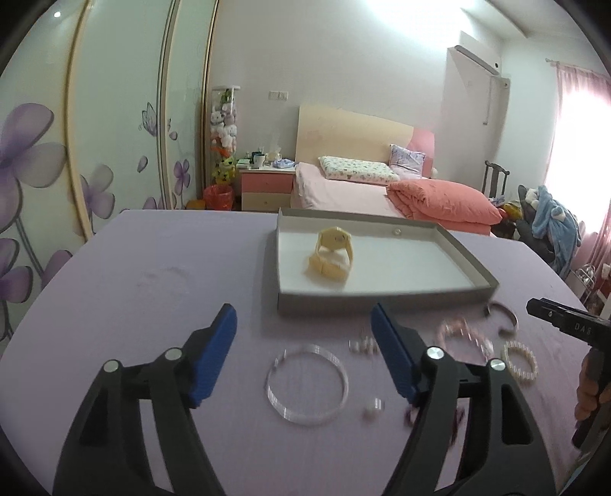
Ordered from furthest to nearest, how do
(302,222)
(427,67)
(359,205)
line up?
1. (427,67)
2. (359,205)
3. (302,222)

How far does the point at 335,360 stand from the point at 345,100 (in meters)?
2.33

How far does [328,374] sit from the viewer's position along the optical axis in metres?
0.19

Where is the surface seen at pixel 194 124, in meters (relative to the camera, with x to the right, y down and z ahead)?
(-0.946, -1.071, 1.650)

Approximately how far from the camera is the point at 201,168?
2029 millimetres

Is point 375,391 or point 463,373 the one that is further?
point 375,391

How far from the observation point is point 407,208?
54.83 inches

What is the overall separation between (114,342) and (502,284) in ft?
1.99

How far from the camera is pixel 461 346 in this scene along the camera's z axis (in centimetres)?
21.6

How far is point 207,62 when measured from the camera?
1502mm

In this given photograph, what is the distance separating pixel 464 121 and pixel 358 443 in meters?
3.19

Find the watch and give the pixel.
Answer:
(333, 255)

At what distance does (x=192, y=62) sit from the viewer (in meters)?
1.24

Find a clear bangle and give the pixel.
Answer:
(307, 384)

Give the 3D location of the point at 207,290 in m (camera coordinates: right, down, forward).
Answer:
(-0.116, 0.049, 0.261)

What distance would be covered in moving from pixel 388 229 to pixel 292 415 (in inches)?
14.64

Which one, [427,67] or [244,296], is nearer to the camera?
[244,296]

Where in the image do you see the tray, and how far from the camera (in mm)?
(382, 296), 237 mm

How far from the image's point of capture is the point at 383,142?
2.09 m

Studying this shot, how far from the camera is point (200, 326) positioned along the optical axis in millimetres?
215
